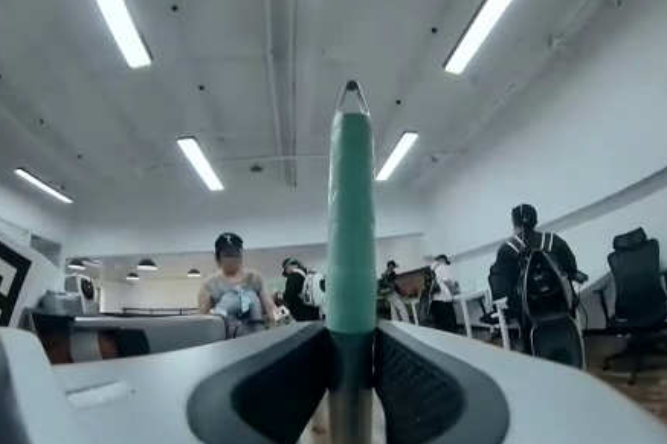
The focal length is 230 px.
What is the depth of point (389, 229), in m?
5.061
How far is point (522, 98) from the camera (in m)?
2.545
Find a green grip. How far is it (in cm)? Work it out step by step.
Position in the image: (350, 278)
Edge pixels: (328, 222), (374, 222)
Span in pixels = 374 - 328 = 46 px
Real span ≈ 2.0 cm
Depth = focal length · real span / span in pixels = 230 · 2.0 / 46 = 10.0 cm
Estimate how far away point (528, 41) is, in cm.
190.5
